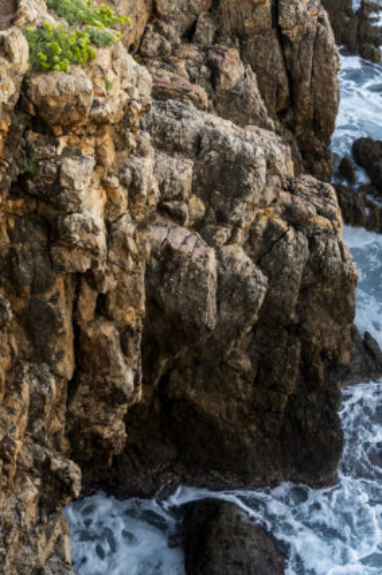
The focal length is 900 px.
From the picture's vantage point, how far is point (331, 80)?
17.9 m

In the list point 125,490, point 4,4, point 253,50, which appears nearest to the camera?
point 4,4

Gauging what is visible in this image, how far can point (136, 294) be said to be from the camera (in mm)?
10025

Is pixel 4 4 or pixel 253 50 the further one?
pixel 253 50

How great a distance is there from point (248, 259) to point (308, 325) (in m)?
1.77

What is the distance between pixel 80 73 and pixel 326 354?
24.7ft

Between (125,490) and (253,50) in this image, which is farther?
(253,50)

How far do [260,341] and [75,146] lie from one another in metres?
5.94

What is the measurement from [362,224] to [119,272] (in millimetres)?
9965

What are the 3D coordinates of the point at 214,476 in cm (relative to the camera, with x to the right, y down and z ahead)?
(32, 280, 1412)

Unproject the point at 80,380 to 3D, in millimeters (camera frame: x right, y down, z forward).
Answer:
(-1242, 1014, 10098)

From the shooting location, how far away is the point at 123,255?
31.6 ft

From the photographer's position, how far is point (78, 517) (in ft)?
44.4

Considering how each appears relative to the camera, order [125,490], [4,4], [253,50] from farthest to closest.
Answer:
[253,50], [125,490], [4,4]

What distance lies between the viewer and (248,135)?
533 inches

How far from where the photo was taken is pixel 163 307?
12.1m

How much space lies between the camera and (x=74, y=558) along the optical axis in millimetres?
12931

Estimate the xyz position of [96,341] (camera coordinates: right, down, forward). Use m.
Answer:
(-1.03, 0.57, 9.81)

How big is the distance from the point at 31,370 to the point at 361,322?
8975 mm

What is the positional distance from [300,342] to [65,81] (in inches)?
276

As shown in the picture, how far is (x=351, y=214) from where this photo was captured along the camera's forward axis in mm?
18600

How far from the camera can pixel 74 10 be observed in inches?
368
